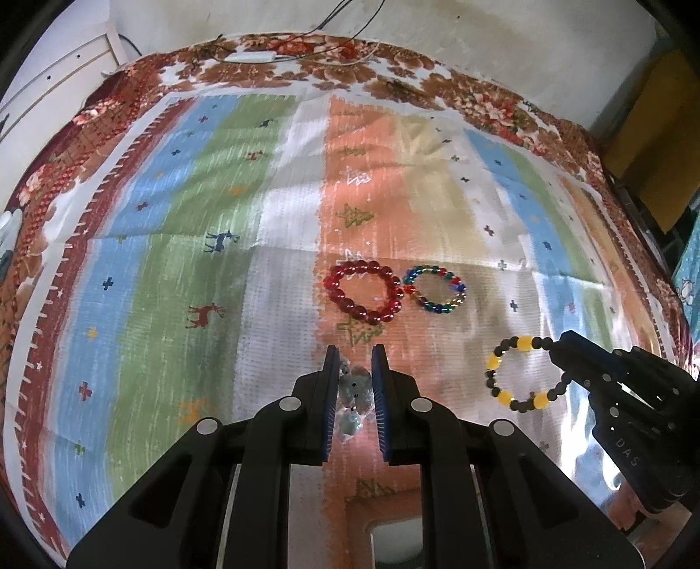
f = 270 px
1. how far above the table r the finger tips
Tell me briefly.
I'd estimate 8.8 cm.
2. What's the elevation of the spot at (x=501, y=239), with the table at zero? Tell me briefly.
It's 0.0 cm up.
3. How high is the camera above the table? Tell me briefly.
The camera is at 21.6 cm.
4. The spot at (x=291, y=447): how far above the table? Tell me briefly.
Its height is 13.7 cm.
